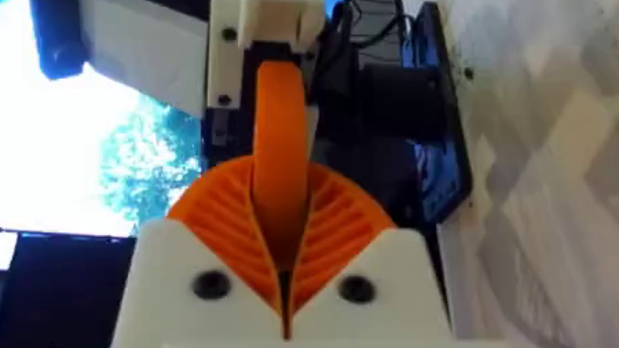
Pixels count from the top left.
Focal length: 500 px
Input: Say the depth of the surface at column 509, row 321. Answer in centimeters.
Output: Roughly 32.5 cm.
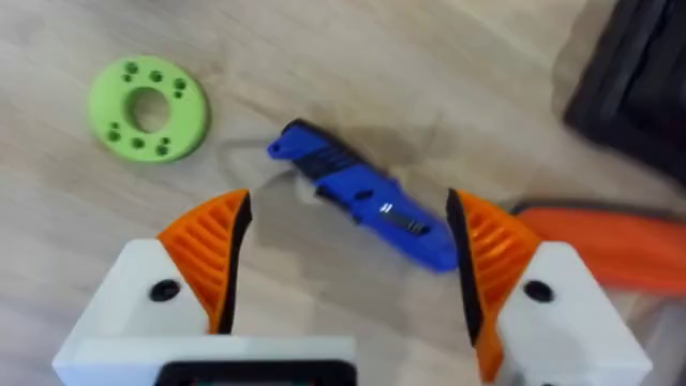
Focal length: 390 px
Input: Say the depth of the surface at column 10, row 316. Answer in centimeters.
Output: Roughly 33.9 cm.
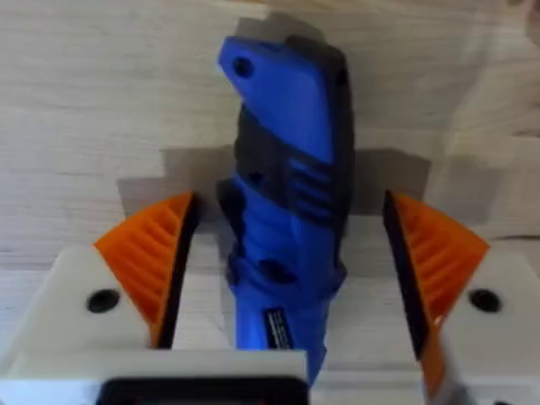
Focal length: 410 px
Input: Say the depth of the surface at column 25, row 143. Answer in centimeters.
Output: Roughly 17.8 cm.
